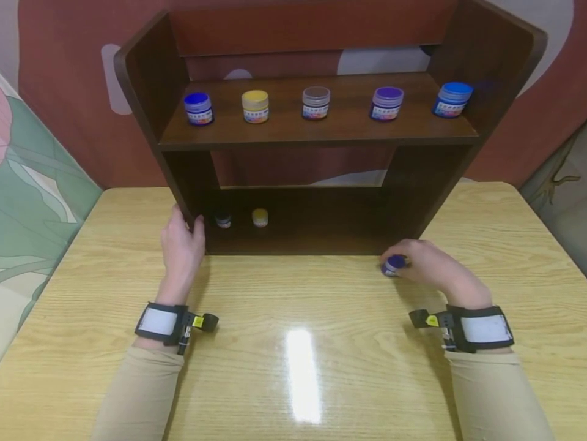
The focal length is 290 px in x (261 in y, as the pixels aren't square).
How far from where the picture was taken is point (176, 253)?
1.387ft

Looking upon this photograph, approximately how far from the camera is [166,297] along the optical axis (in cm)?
40.4

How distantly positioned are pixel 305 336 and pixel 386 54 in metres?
0.511

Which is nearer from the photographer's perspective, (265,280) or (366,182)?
(265,280)

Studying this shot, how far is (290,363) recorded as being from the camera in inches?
17.45

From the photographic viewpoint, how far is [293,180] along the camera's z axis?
2.294 feet

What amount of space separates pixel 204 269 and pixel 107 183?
1.277 ft

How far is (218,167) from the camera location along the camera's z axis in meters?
0.627

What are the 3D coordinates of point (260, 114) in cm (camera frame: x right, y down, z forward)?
(-4.3, -14.9, 36.3)

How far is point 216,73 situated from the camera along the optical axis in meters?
0.474

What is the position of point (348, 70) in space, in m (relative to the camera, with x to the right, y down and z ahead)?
(0.089, -0.273, 0.484)

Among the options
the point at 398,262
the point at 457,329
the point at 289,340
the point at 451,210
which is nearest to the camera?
the point at 457,329

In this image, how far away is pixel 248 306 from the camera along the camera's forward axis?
500 mm

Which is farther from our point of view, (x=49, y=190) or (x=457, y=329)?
(x=49, y=190)

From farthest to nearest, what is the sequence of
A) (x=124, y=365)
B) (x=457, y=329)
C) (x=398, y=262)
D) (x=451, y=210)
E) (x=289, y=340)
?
(x=451, y=210) → (x=398, y=262) → (x=289, y=340) → (x=457, y=329) → (x=124, y=365)

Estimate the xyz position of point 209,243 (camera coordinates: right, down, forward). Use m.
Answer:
(-0.175, 0.054, 0.584)

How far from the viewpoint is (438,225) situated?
63.8 cm

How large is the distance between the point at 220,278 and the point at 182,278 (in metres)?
0.131

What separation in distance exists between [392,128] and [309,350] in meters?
0.376

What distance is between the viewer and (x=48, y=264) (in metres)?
0.544

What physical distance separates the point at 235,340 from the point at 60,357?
0.291 m

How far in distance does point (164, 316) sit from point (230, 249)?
0.220 metres

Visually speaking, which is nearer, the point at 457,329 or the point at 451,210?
the point at 457,329
